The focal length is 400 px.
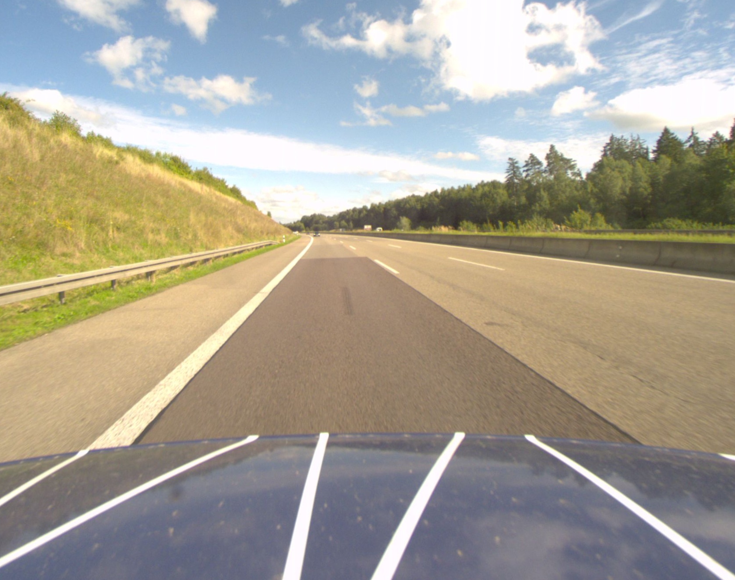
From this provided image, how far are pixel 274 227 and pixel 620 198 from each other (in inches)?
2560

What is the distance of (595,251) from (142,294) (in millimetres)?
16715

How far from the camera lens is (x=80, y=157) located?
2446 cm

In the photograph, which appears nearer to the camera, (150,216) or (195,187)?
(150,216)

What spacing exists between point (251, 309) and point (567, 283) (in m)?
8.12

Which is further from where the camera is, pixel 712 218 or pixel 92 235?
pixel 712 218

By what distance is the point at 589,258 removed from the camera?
1743 centimetres

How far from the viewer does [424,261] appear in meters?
19.1

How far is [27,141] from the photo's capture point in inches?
723

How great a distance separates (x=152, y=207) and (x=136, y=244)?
11152mm

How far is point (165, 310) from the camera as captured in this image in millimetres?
8557

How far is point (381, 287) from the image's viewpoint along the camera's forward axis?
1112 centimetres

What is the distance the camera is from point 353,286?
37.8ft

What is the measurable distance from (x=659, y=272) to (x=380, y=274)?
333 inches

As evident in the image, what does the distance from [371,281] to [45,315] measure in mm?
8182

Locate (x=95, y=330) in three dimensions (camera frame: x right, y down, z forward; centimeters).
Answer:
(-488, 73, 681)

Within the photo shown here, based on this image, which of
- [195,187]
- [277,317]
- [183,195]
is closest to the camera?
[277,317]

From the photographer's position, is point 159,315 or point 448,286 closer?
point 159,315

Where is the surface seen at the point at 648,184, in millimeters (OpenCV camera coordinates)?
(51836, -20316, 79372)

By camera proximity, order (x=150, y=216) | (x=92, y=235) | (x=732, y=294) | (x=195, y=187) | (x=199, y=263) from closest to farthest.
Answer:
(x=732, y=294)
(x=92, y=235)
(x=199, y=263)
(x=150, y=216)
(x=195, y=187)

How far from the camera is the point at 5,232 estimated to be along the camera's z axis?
10.6 m

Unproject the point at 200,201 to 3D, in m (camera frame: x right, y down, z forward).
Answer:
(-19.65, -10.24, 43.80)

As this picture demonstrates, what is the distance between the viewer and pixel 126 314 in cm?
819
